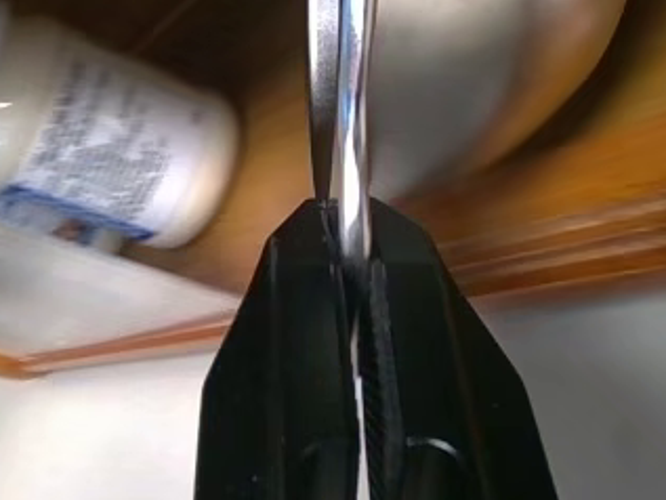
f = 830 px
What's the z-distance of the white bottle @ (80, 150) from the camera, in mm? Approximately 231mm
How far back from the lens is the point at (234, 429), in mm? Approximately 75mm
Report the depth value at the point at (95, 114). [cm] Approximately 23.2cm
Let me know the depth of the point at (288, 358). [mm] Approximately 79mm
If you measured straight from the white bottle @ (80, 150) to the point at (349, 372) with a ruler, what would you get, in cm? Approximately 17.4cm
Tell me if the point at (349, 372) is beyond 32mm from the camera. Yes
